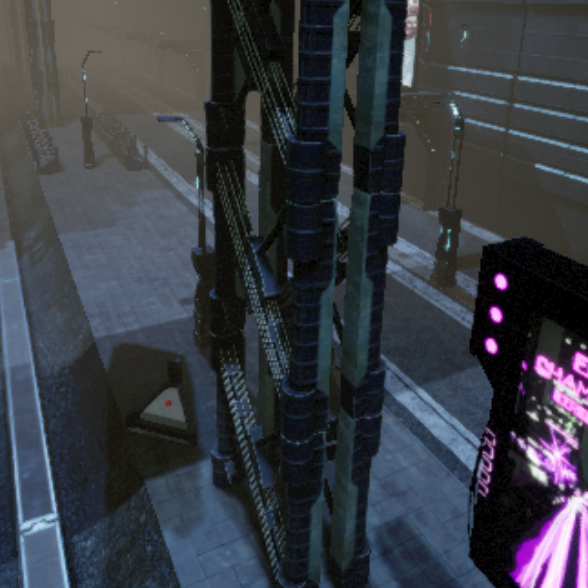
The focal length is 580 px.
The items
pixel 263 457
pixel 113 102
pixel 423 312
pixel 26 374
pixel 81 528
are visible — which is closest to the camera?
pixel 263 457

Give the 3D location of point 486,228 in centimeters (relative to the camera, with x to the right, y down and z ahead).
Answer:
(753, -263, 2238)

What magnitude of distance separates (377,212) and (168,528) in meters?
6.55

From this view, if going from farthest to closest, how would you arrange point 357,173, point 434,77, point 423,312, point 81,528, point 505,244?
point 434,77 > point 423,312 > point 81,528 > point 357,173 > point 505,244

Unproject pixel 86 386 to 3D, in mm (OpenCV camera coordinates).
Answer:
(-4811, 2033, 14305)

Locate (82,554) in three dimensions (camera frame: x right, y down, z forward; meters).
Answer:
(-3.57, 4.29, 10.97)

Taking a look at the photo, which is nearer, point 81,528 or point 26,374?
point 81,528

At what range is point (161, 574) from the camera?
986 centimetres

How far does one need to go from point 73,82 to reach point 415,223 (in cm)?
4579

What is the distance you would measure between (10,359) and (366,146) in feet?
39.2

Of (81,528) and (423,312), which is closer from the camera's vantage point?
(81,528)

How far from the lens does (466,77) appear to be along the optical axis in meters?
21.0

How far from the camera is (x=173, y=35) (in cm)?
5220

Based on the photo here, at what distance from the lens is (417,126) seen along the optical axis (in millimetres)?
21906

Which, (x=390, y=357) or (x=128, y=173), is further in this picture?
(x=128, y=173)

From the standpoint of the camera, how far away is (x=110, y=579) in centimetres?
1042

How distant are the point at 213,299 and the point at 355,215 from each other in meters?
3.31

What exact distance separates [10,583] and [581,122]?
1811 centimetres

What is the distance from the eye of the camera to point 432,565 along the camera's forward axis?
9658 millimetres

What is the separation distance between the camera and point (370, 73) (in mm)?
5772

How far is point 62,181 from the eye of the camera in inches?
1042

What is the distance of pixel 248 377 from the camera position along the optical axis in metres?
13.7

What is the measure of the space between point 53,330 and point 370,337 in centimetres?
1230
